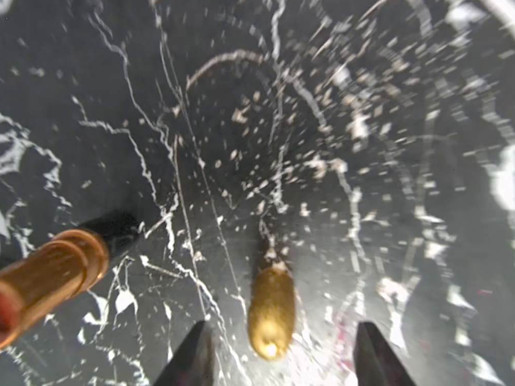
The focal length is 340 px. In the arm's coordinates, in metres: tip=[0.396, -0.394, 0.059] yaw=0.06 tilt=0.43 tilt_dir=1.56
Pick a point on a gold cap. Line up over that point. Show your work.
Gold cap: pixel (272, 316)
Spot straight below the gripper: (285, 277)
Error right in the image: about -0.004 m
Error up in the image: about -0.004 m
Image right, in the arm's axes = (cos(yaw), sin(yaw)) = (cos(0.06), sin(0.06)) = (0.998, 0.060)
Image up, in the arm's axes = (-sin(yaw), cos(yaw)) = (-0.060, 0.998)
Move = error right * image right + error up * image up = -0.004 * (0.998, 0.060) + (-0.004) * (-0.060, 0.998) = (-0.004, -0.004) m
Goal = tip + move = (0.396, -0.394) + (-0.004, -0.004) = (0.392, -0.398) m
Length of the move = sqrt((-0.004)^2 + (-0.004)^2) = 0.006 m
Lined up to begin with (within 0.02 m)? 0.006 < 0.02, so yes
